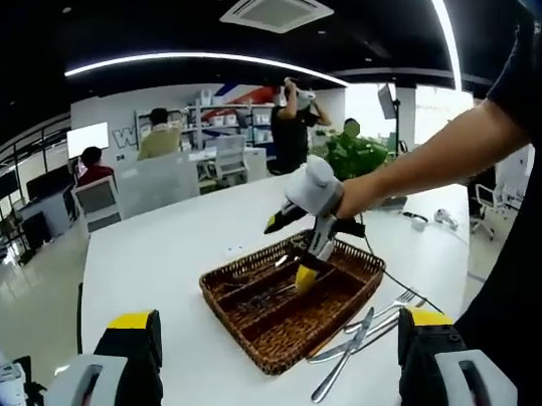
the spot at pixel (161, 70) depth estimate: 352.9 centimeters.
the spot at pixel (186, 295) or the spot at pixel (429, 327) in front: The spot at pixel (429, 327).
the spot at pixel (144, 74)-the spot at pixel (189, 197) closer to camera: The spot at pixel (189, 197).
